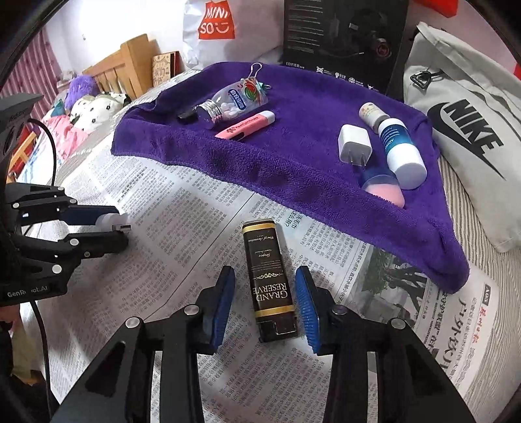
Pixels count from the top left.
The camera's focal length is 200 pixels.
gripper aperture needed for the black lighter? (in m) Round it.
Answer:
Somewhere near 0.02 m.
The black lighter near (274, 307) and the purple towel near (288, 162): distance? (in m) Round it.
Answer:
0.09 m or so.
